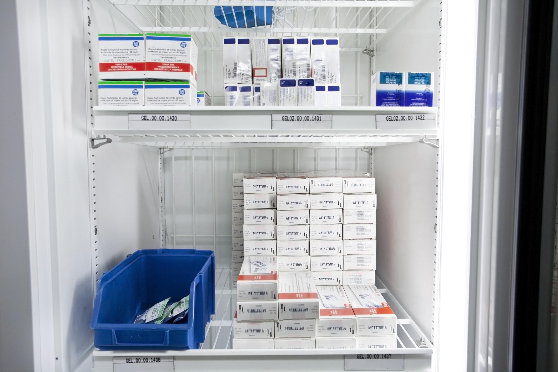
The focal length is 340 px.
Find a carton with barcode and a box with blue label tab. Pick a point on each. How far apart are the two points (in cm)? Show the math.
Carton with barcode: pixel (371, 311), depth ≈ 61.4 cm
Box with blue label tab: pixel (168, 94), depth ≈ 60.4 cm
Difference in the image plane ≈ 52.6 cm
Depth difference = 61.4 - 60.4 = 1.0 cm
Total distance = √(difference in the image plane² + depth difference²) = √(52.6² + 1.0²) = 52.6 cm
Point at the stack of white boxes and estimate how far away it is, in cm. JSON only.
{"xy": [358, 229], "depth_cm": 75.1}
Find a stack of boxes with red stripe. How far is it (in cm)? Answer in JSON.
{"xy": [148, 67], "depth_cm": 60.8}
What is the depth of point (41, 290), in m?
0.531
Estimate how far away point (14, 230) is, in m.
0.516
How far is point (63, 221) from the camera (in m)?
0.558
